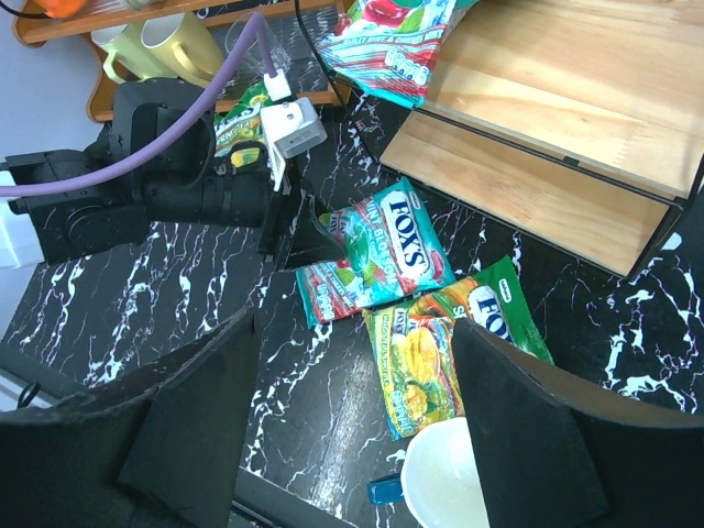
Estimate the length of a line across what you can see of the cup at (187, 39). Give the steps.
Real size ≈ 7.3 cm
Edges: (167, 64), (201, 24)
Apparent size = √((201 - 167)² + (64 - 24)²) = 52 px
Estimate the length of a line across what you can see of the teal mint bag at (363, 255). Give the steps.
Real size ≈ 16.2 cm
Edges: (298, 282), (433, 228)
Apparent size = √((433 - 298)² + (282 - 228)²) = 145 px
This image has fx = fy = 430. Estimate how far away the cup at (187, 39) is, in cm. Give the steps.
Distance from the camera = focal length × real size / apparent size = 430 × 7.3 / 52 = 60.4 cm
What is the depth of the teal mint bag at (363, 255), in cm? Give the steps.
Distance from the camera = focal length × real size / apparent size = 430 × 16.2 / 145 = 48.0 cm
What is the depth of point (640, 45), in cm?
28.1
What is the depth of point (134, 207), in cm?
33.1
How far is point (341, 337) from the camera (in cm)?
47.7
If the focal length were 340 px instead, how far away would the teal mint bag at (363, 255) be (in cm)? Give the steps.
Distance from the camera = focal length × real size / apparent size = 340 × 16.2 / 145 = 38.0 cm
